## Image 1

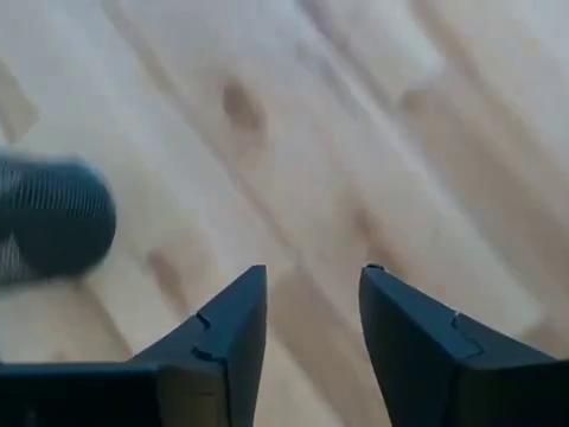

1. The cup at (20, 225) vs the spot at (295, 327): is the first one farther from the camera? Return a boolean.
false
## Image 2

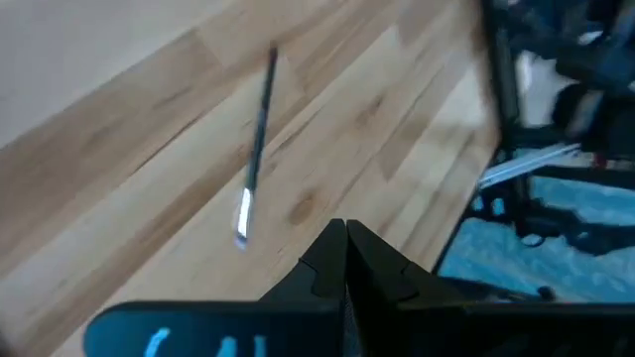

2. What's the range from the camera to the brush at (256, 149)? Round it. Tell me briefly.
23 cm from the camera.
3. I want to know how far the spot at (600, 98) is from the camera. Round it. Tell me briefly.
Estimated at 23 cm.
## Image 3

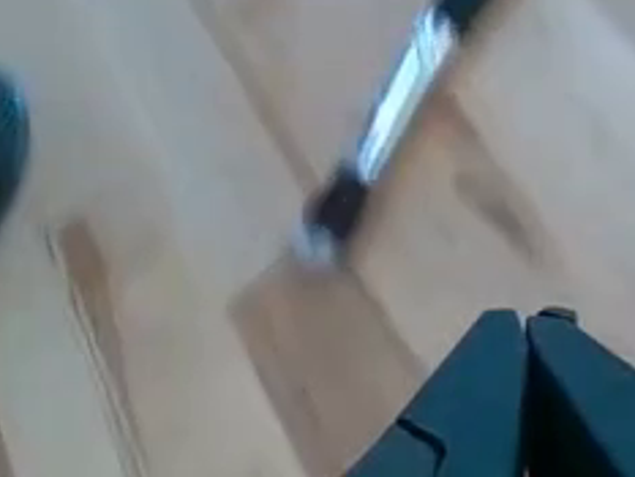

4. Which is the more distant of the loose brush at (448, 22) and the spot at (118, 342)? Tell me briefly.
The spot at (118, 342) is farther.
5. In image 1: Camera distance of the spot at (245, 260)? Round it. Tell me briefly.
Roughly 24 cm from the viewpoint.
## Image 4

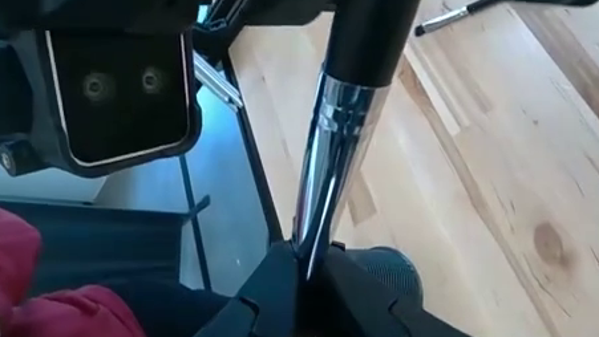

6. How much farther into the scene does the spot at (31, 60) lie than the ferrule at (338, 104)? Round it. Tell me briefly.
Close to 4 cm.
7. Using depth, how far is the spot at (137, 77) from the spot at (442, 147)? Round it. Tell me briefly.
I get 30 cm.
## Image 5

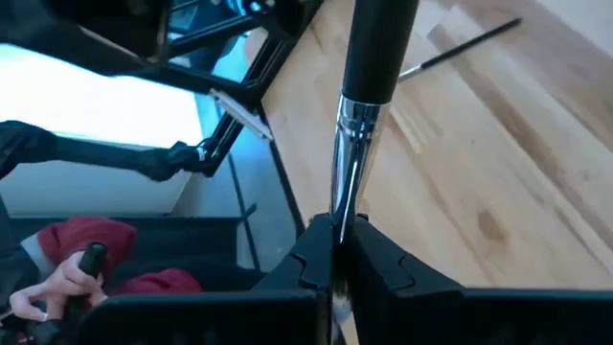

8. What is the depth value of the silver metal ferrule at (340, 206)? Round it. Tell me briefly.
9 cm from the camera.
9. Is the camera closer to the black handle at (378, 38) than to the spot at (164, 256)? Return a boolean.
true
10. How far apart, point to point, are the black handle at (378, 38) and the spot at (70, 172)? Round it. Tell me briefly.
I'd say 354 cm.
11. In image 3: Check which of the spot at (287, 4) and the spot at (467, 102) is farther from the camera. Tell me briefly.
The spot at (287, 4), it's more distant.
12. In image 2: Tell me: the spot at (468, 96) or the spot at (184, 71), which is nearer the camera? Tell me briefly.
The spot at (184, 71) is in front.
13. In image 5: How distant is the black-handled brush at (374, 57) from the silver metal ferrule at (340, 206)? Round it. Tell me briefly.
It comes to 4 cm.
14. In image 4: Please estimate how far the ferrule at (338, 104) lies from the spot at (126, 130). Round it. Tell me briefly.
Around 8 cm, point to point.
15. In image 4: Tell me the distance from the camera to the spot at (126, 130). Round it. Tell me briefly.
About 12 cm from the camera.
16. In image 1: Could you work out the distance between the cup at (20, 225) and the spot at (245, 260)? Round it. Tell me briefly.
roughly 12 cm
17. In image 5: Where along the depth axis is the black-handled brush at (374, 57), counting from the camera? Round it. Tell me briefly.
About 7 cm.
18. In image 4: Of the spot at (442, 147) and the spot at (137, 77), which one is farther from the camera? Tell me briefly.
The spot at (442, 147) is the farther one.
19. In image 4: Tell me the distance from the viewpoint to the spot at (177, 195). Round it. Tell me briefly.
267 cm from the camera.
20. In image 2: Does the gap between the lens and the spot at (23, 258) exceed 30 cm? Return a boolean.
false
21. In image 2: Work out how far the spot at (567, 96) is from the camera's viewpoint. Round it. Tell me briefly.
It's 25 cm away.
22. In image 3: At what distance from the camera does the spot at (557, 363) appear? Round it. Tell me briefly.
I'd say 9 cm.
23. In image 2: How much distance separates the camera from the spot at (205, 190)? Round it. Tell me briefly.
Looks like 21 cm.
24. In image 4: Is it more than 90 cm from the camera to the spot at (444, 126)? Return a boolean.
false
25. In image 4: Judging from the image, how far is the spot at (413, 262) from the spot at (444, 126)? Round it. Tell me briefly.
It's about 12 cm.
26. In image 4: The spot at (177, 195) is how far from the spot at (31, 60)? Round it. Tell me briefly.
The distance is about 266 cm.
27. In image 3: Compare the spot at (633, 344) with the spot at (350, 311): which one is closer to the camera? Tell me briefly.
Looks like the spot at (633, 344).
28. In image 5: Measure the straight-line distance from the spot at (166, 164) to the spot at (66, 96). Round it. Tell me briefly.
I'd say 272 cm.
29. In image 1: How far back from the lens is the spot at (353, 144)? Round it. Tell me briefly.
About 22 cm.
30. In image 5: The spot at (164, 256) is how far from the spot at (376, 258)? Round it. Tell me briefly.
My estimate is 230 cm.
